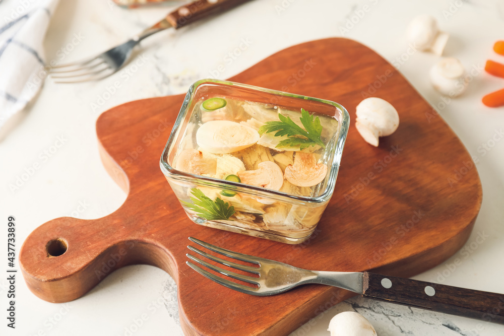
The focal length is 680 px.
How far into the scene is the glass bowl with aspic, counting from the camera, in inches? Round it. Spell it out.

seventeen inches

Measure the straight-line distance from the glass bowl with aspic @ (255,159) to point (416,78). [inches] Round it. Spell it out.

nine inches

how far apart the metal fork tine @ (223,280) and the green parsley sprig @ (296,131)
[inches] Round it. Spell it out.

four inches

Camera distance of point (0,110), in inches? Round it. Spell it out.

twenty-three inches

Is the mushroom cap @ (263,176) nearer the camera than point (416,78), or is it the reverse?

the mushroom cap @ (263,176)

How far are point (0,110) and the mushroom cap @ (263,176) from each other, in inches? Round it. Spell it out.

eleven inches

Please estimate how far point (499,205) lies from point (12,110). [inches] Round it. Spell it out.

sixteen inches

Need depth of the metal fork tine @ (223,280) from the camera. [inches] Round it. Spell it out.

eighteen inches

